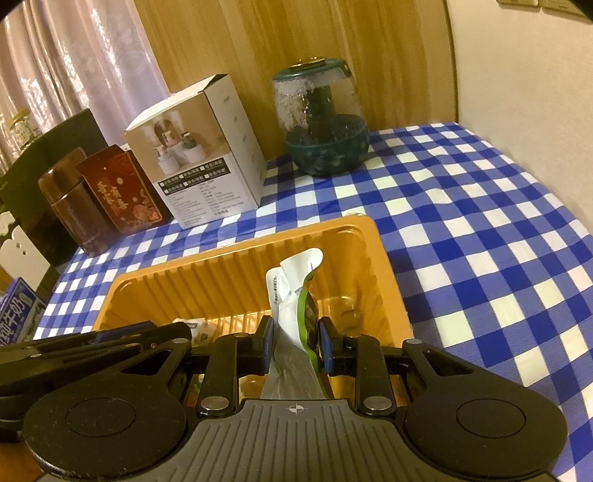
Which of the white-and-green snack pouch at (x=293, y=289) and the spot at pixel (x=236, y=95) is at the greater distance from the camera?
1. the spot at pixel (x=236, y=95)
2. the white-and-green snack pouch at (x=293, y=289)
1.
Which of the spot at pixel (x=150, y=99) and the spot at pixel (x=387, y=205) is at the greater distance from the camera?
1. the spot at pixel (x=150, y=99)
2. the spot at pixel (x=387, y=205)
1.
Which of the spot at pixel (x=64, y=234) and the spot at pixel (x=398, y=154) is at the greater distance from the camera?
1. the spot at pixel (x=64, y=234)
2. the spot at pixel (x=398, y=154)
1.
Which of the spot at pixel (x=451, y=137) and the spot at pixel (x=173, y=56) is at the greater distance from the camera?
1. the spot at pixel (x=173, y=56)
2. the spot at pixel (x=451, y=137)
2.
